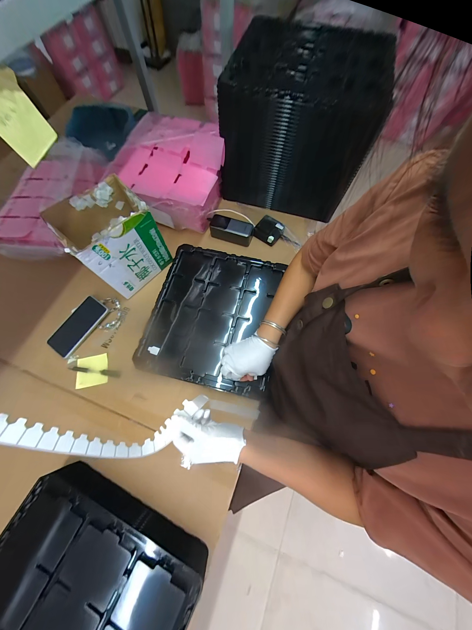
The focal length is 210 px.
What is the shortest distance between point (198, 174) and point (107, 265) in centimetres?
37.1

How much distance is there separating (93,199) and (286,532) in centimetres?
160.5

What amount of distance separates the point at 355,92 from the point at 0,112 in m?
0.633

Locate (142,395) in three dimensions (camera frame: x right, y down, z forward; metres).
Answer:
(-0.235, 0.203, 0.518)

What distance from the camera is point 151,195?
0.556 m

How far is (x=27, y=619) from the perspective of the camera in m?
0.325

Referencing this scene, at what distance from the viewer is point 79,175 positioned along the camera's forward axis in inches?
25.59

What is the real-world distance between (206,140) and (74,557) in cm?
96.7

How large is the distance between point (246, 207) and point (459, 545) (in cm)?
81.1

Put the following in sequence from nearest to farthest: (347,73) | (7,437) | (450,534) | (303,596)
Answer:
(450,534)
(7,437)
(347,73)
(303,596)

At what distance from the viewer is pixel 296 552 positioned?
989 mm

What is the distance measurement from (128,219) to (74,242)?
0.638 feet

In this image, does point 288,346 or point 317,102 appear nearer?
point 288,346

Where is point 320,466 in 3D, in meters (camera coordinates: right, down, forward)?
(0.140, 0.251, 0.342)

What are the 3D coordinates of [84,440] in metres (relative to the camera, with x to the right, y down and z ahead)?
(-0.230, 0.191, 0.312)

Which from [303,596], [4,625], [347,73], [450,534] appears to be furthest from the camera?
[303,596]

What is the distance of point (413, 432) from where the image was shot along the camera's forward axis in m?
0.204

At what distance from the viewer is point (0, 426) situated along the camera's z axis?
0.834ft

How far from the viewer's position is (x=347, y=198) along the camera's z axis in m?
0.596

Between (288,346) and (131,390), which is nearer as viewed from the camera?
(288,346)

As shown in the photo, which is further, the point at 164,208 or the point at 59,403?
the point at 164,208

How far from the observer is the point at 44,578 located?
342 mm

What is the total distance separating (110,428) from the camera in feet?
1.559
